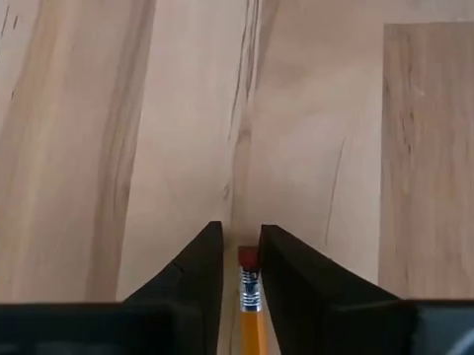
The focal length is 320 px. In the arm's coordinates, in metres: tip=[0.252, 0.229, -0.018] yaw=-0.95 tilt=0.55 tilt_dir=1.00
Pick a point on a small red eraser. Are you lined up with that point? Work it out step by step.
Small red eraser: pixel (249, 251)
Spot straight below the gripper: (245, 235)
Offset right in the image ≈ 0.002 m
Offset up in the image ≈ -0.005 m
Image right, in the arm's axes = (cos(yaw), sin(yaw)) = (cos(-0.95), sin(-0.95)) = (0.582, -0.813)
Image up, in the arm's axes = (-sin(yaw), cos(yaw)) = (0.813, 0.582)
Move = offset right * image right + offset up * image up = 0.002 * (0.582, -0.813) + (-0.005) * (0.813, 0.582) = (-0.003, -0.005) m
New position = tip + move = (0.252, 0.229) + (-0.003, -0.005) = (0.249, 0.224) m
Distance to move = sqrt((-0.003)^2 + (-0.005)^2) = 0.006 m
Lined up (within 0.02 m)? 0.006 < 0.02, so yes
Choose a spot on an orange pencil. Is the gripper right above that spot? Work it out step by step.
Orange pencil: pixel (253, 324)
Spot straight below the gripper: (245, 235)
Offset right in the image ≈ 0.003 m
Offset up in the image ≈ -0.027 m
Image right, in the arm's axes = (cos(yaw), sin(yaw)) = (cos(-0.95), sin(-0.95)) = (0.582, -0.813)
Image up, in the arm's axes = (-sin(yaw), cos(yaw)) = (0.813, 0.582)
Move = offset right * image right + offset up * image up = 0.003 * (0.582, -0.813) + (-0.027) * (0.813, 0.582) = (-0.020, -0.018) m
New position = tip + move = (0.252, 0.229) + (-0.020, -0.018) = (0.232, 0.211) m
Distance to move = sqrt((-0.020)^2 + (-0.018)^2) = 0.027 m
Lined up (within 0.02 m)? 0.027 >= 0.02, so no
